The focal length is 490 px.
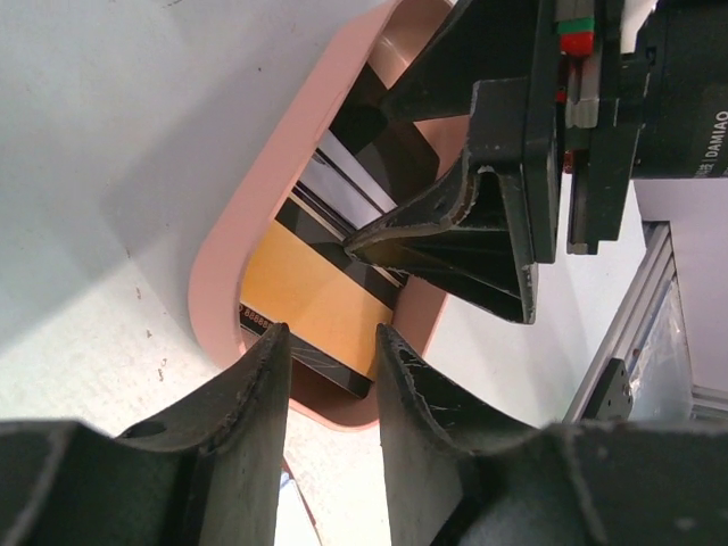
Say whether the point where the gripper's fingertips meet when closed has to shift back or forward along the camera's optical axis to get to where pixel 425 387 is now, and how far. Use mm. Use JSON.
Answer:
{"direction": "back", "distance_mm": 55}

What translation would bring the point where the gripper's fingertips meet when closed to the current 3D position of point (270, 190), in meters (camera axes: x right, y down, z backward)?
(-0.022, -0.046, -0.014)

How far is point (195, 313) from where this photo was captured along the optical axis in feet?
0.557

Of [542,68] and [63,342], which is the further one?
[63,342]

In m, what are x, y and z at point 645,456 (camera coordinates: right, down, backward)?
(0.019, 0.012, -0.033)

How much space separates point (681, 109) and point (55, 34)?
18.2cm

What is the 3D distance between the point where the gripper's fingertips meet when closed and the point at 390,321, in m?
0.080

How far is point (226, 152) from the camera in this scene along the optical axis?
0.192 meters

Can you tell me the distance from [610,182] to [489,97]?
0.051m

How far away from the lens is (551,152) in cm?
10.4

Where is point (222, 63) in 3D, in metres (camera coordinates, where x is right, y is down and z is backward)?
(-0.056, -0.083, -0.189)

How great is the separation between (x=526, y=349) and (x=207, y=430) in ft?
1.114

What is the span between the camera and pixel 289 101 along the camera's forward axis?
21.2cm

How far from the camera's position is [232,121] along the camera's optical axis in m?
0.193

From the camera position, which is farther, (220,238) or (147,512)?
(220,238)

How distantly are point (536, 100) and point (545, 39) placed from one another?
17mm

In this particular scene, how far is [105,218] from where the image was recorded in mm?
161

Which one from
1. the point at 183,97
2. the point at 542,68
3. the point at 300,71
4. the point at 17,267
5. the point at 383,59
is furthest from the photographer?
the point at 383,59

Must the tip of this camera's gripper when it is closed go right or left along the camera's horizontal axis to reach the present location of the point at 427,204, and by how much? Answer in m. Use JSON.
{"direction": "right", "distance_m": 0.030}

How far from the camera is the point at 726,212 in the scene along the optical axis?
1.853 feet

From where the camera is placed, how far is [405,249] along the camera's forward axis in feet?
0.614

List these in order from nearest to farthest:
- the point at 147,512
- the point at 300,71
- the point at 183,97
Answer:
the point at 147,512 → the point at 183,97 → the point at 300,71

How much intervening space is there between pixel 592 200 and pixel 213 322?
0.123m

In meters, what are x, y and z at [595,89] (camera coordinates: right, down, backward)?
(0.048, -0.038, -0.104)

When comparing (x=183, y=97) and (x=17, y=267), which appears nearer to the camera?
(x=17, y=267)

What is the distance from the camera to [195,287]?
0.168 m

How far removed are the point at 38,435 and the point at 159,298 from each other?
0.502 feet
